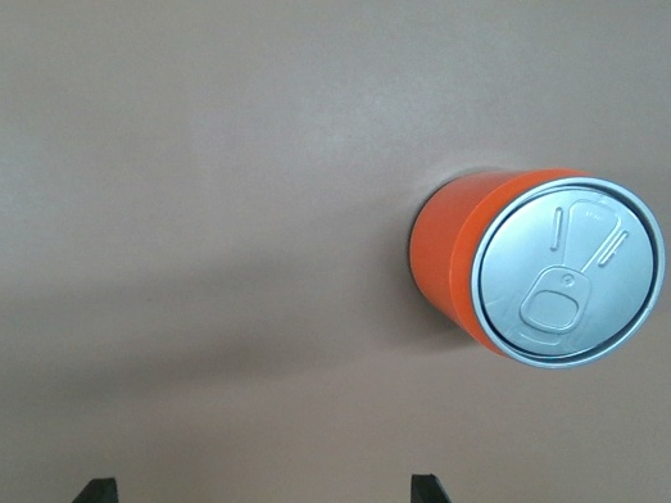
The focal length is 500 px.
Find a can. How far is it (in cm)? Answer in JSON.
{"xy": [544, 261], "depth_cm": 41.6}
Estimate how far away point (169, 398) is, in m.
0.67
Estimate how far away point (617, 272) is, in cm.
41.9
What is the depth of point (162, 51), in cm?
56.3
